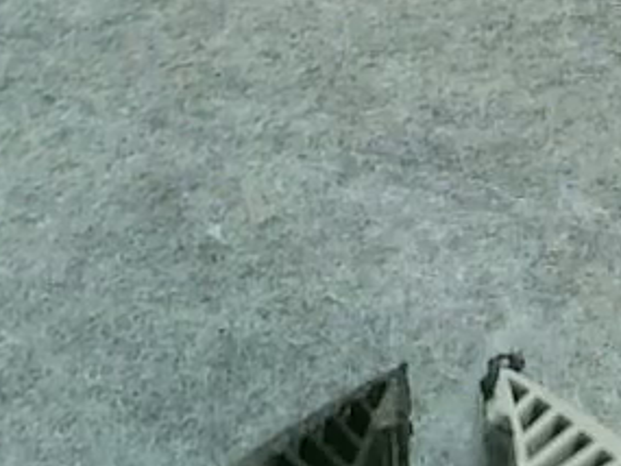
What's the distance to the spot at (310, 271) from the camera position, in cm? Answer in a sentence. Seen from the camera, the spot at (310, 271) lies at a depth of 22.5 centimetres.
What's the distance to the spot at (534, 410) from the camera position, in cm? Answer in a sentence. Seen from the camera, the spot at (534, 410) lies at a depth of 12.1 centimetres.
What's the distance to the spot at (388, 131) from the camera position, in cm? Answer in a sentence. Seen from the camera, the spot at (388, 131) lies at a depth of 24.3 centimetres.
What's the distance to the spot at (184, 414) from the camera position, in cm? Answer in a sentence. Seen from the camera, the spot at (184, 414) lies at a depth of 21.5 centimetres.
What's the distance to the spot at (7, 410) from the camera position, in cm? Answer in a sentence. Seen from the camera, the spot at (7, 410) lies at a depth of 22.8 centimetres.
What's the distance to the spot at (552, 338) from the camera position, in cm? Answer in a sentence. Seen from the camera, the spot at (552, 338) lies at a depth of 19.8 centimetres.
